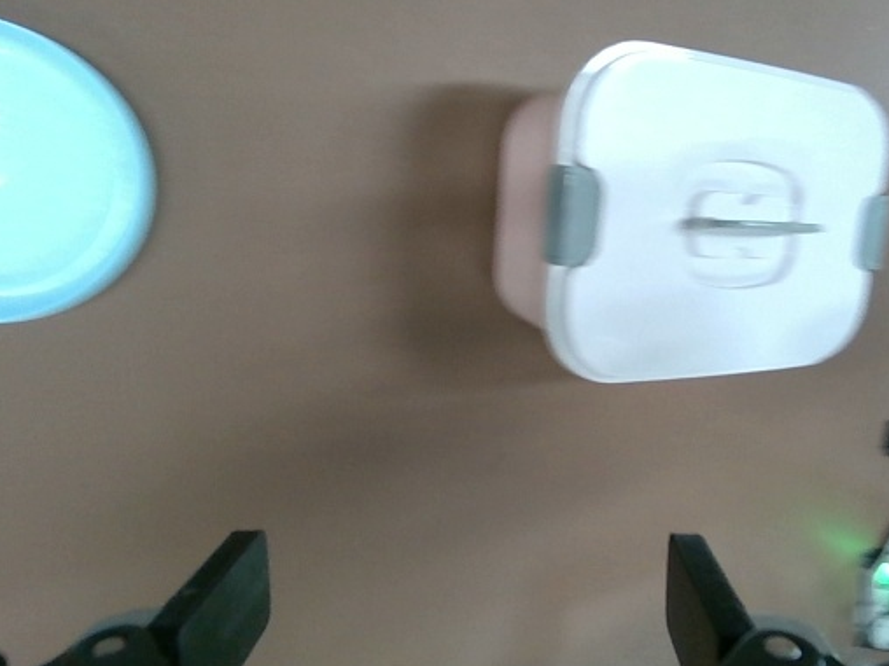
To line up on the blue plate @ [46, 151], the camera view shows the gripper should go up.
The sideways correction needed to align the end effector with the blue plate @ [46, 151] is 28.6 cm to the left.
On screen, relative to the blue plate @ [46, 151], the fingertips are lower.
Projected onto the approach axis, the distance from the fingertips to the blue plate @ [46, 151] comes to 27.8 cm.
